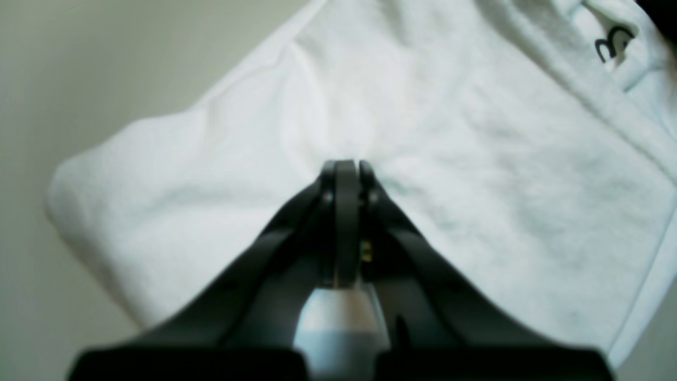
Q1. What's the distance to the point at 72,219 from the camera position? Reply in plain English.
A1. 4.8in or so.

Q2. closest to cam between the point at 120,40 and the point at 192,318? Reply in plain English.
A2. The point at 192,318 is closest.

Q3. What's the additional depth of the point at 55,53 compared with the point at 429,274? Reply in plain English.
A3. 2.6in farther.

